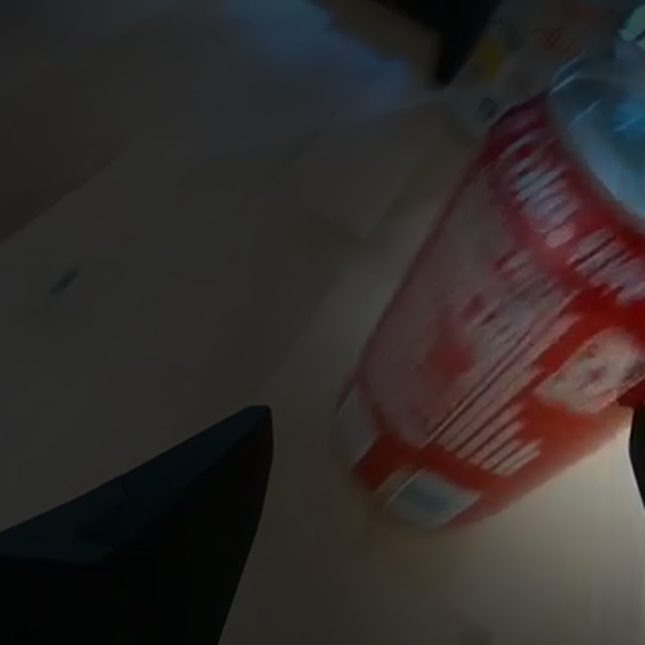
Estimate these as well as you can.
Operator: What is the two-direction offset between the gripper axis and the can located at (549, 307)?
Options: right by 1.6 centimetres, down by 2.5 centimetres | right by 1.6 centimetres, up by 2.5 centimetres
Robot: right by 1.6 centimetres, up by 2.5 centimetres
